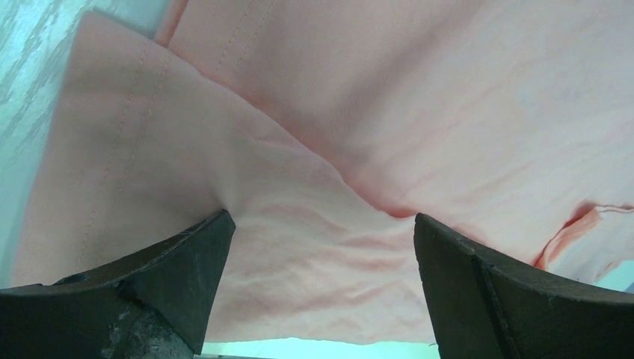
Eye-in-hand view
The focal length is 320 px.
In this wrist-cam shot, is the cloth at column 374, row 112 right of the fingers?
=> yes
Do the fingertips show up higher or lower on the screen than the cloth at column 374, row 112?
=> In the 2D image, the fingertips appear lower than the cloth at column 374, row 112.
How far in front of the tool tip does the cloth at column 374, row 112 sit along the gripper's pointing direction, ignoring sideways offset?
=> About 47 millimetres, forward only.
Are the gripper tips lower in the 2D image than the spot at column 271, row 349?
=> No.
